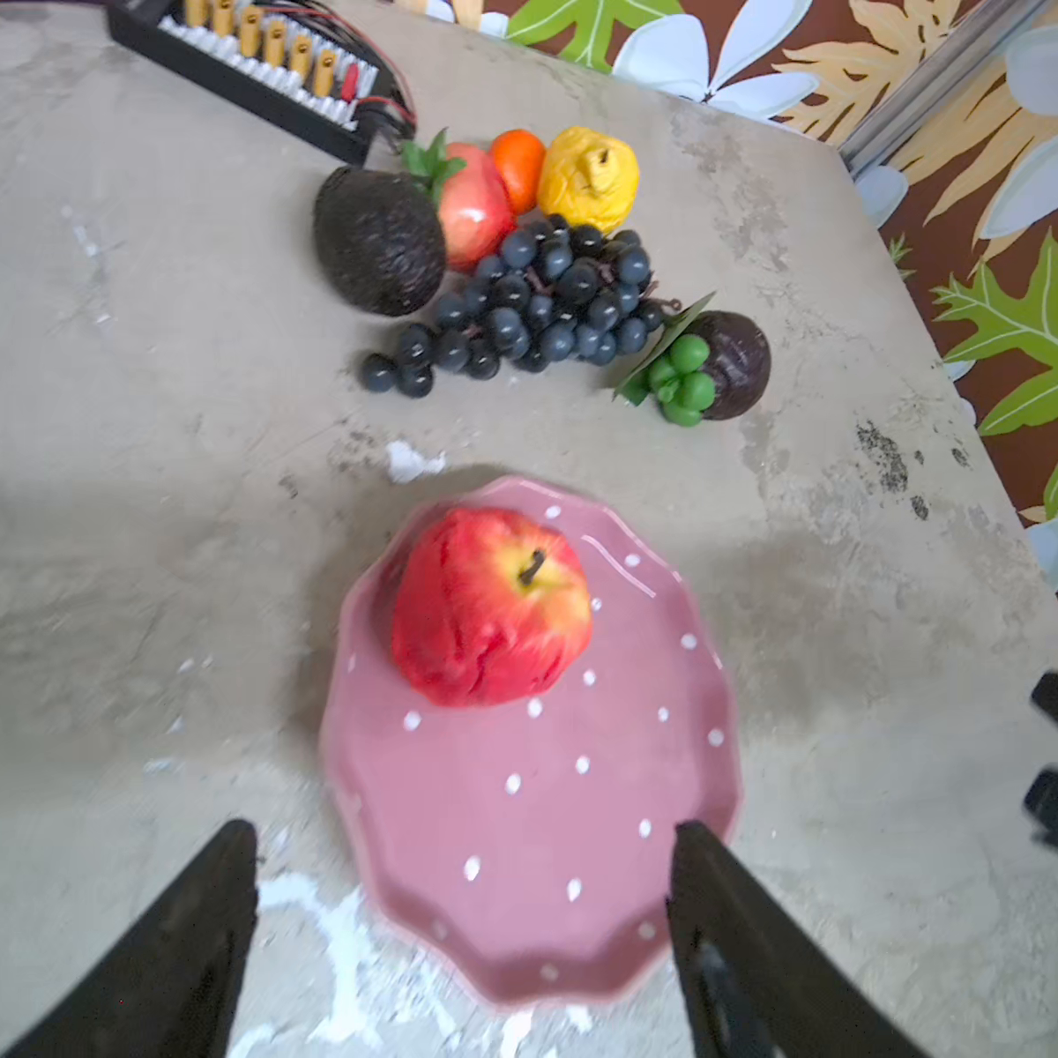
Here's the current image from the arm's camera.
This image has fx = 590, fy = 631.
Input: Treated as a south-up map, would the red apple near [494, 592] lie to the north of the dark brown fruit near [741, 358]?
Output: yes
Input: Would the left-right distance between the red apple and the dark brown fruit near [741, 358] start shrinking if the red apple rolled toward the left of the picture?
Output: no
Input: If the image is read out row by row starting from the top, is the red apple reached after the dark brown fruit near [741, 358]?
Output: yes
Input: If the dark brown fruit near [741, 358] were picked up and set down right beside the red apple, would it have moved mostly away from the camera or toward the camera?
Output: toward the camera
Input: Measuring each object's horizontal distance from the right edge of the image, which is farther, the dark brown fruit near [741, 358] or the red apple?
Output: the red apple
